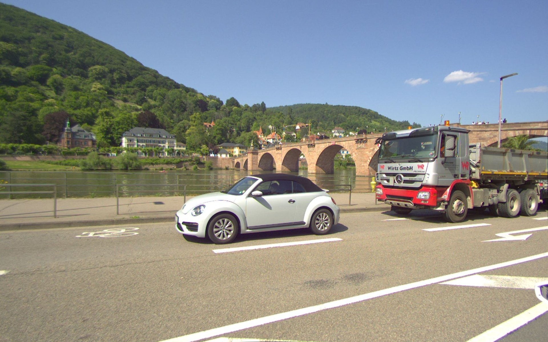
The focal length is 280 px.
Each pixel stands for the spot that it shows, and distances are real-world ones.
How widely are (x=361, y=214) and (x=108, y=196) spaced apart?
10.7 metres

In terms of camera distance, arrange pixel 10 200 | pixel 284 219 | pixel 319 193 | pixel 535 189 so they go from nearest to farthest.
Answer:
pixel 284 219, pixel 319 193, pixel 10 200, pixel 535 189

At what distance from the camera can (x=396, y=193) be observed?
32.5ft

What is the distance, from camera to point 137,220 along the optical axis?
8.07 m

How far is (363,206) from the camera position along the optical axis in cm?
1172

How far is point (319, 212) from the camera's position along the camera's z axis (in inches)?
278

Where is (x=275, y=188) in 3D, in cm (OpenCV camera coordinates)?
(-2, 36, 700)

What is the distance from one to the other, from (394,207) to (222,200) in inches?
306

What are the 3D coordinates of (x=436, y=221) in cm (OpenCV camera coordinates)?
(516, 150, 903)

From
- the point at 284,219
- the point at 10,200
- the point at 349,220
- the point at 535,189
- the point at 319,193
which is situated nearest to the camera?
the point at 284,219

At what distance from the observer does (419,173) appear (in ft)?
29.6

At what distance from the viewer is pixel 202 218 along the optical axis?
583 cm

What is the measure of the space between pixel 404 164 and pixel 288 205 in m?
5.02

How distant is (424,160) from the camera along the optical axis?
29.3 feet

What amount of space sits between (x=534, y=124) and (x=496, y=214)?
57324mm

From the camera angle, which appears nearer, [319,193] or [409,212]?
[319,193]

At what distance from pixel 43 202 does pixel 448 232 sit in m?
13.2

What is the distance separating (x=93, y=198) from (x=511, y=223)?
15.1 meters

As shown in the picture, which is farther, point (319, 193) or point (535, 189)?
point (535, 189)

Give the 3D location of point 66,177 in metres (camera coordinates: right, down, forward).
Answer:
(-8.77, 0.20, 11.73)

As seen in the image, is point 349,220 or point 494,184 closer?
point 349,220

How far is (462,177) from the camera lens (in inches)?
369

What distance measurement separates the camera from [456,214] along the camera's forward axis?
9337 mm
